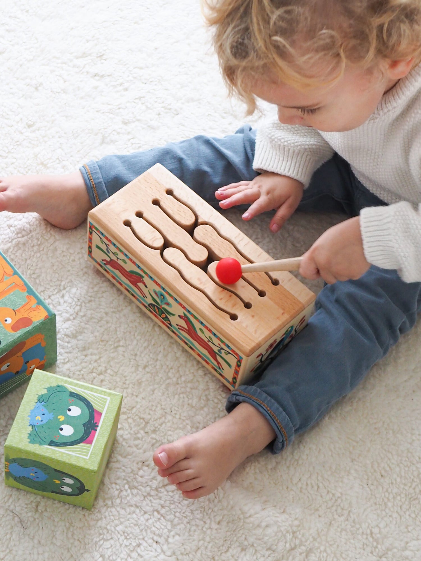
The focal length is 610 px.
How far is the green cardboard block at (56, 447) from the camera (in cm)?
67.9
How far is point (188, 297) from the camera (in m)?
0.81
